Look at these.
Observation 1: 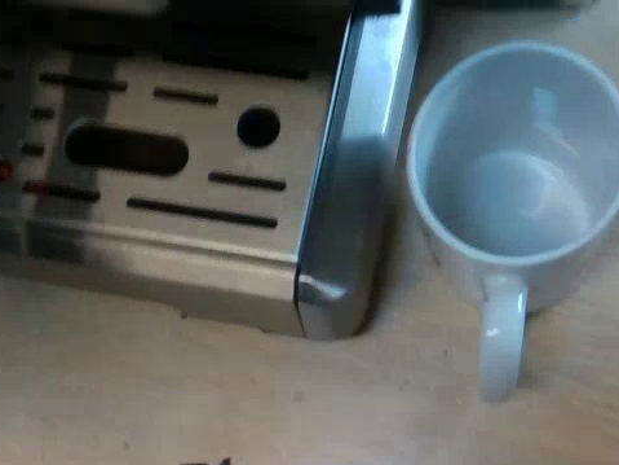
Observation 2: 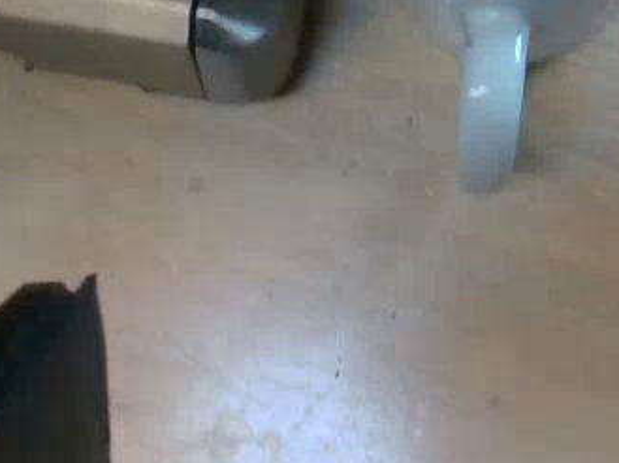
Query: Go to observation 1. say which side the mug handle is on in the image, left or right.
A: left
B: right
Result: B
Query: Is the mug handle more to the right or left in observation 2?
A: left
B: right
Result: B
